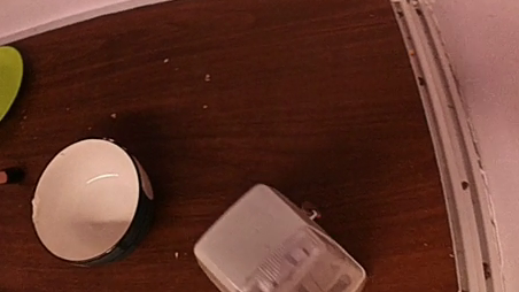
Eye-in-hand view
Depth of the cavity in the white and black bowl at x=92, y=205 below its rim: 0.052 m
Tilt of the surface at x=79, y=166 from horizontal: 57 deg
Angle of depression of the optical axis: 65 deg
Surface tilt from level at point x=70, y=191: 60 deg
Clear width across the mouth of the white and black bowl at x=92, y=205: 0.104 m
